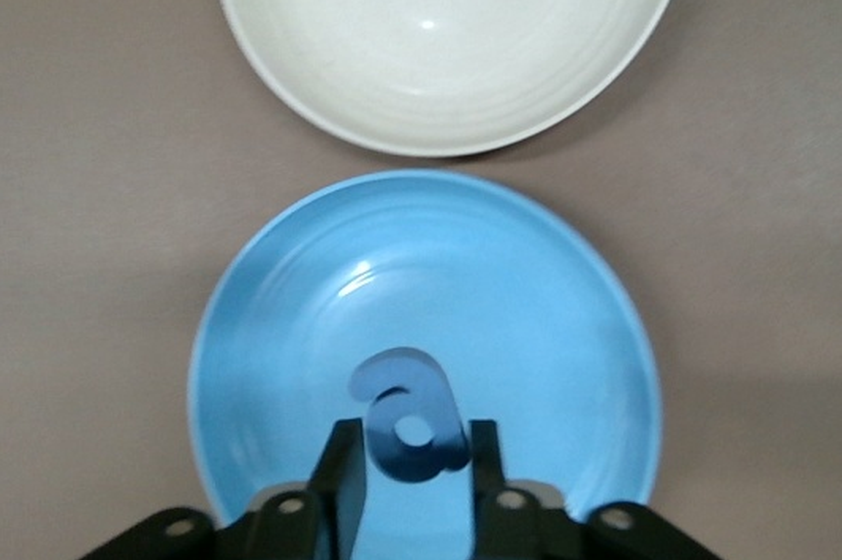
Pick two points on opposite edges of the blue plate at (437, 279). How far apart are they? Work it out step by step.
True span ≈ 19.5 cm
Edges: (206, 489), (615, 277)
Span in the image = √((615 − 206)² + (489 − 277)²) = 461 px
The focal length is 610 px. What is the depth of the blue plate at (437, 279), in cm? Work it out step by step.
Depth = focal length × true span ÷ span in the image = 610 × 19.5 ÷ 461 = 25.8 cm
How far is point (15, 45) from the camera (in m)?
0.314
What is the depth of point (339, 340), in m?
0.277
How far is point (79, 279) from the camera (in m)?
0.308
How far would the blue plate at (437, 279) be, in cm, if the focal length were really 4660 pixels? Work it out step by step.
Depth = focal length × true span ÷ span in the image = 4660 × 19.5 ÷ 461 = 197.1 cm
